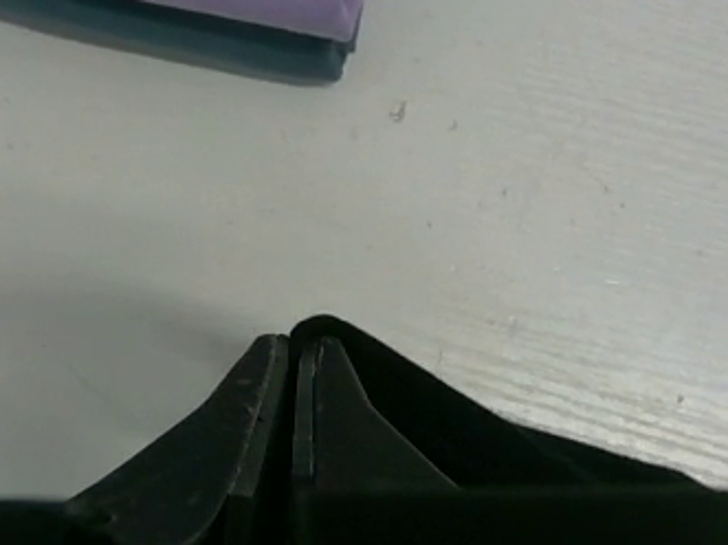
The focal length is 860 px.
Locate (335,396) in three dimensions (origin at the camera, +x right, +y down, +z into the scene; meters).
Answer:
(-0.004, 0.016, 0.112)

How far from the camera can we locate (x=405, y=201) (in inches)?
10.14

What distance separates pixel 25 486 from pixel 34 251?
0.223 ft

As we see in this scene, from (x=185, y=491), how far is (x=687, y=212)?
216 millimetres

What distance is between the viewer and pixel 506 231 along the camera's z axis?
0.258 m

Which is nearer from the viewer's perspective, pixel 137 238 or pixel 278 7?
pixel 278 7

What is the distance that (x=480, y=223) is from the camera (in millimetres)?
258

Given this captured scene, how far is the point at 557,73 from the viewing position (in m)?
0.266

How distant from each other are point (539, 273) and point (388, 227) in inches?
1.84

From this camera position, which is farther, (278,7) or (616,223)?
(616,223)

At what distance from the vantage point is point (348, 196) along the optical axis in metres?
0.257

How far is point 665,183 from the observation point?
10.32 inches

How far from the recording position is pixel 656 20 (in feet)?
0.885

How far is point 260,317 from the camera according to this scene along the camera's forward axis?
0.251 m

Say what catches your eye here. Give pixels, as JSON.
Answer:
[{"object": "cloth", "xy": [588, 460]}, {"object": "folded teal-blue t-shirt", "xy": [148, 20]}]

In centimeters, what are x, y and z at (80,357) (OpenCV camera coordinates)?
(-8.3, 2.4, 24.6)

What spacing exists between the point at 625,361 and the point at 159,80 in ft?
0.535

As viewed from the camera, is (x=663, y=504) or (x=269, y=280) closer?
(x=663, y=504)
